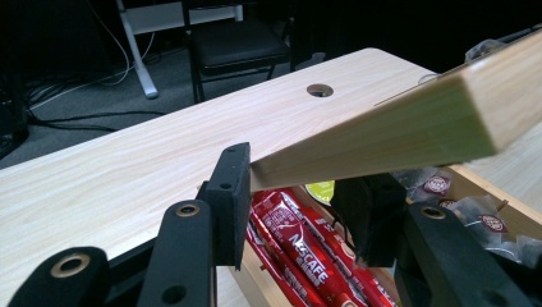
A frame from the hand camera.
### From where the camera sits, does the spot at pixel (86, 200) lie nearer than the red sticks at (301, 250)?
No.

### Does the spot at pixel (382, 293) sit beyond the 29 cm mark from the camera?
No.

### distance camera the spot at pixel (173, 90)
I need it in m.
1.715 m.

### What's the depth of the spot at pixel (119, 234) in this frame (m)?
0.296 m.

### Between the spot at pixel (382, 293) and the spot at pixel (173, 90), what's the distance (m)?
1.742 m.

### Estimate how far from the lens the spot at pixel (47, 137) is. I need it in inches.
53.7 in.

